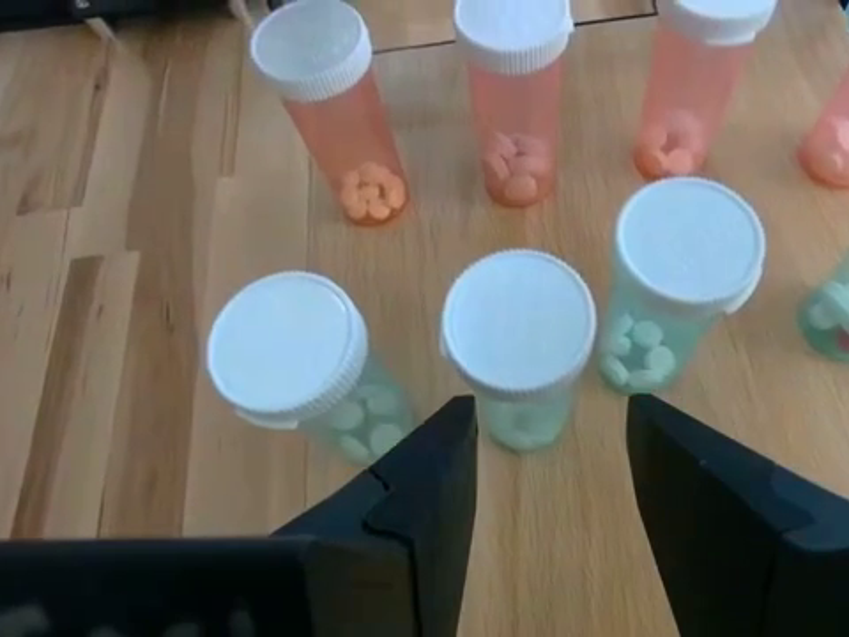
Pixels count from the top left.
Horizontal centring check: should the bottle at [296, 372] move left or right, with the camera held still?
right
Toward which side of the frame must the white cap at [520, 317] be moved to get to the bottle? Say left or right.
left
